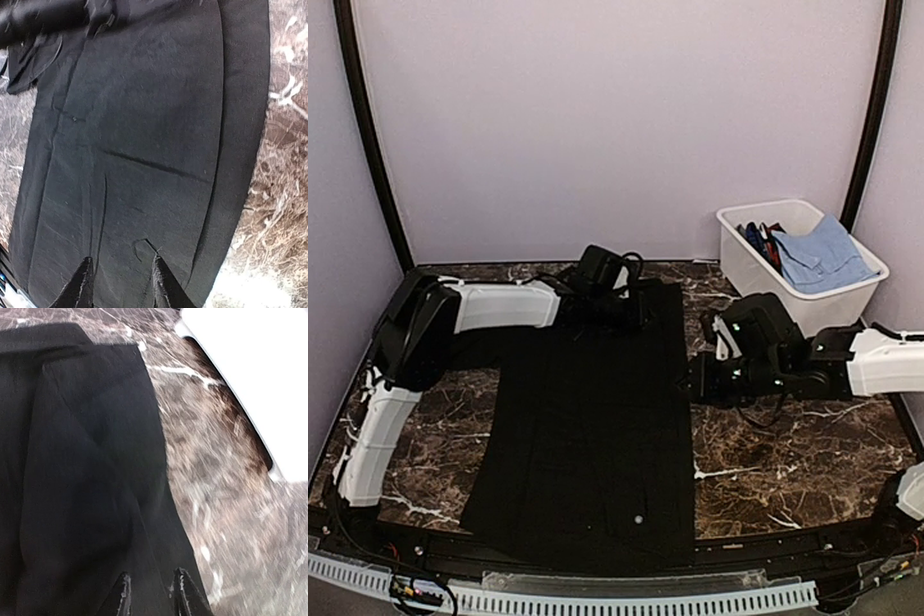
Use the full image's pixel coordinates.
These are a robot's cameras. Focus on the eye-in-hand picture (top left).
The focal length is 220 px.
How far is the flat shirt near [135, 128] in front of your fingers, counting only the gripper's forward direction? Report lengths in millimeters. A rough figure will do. 169 mm from the fingertips.
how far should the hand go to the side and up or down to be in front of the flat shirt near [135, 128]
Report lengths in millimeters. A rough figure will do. Shift 13 mm to the right and 8 mm up.
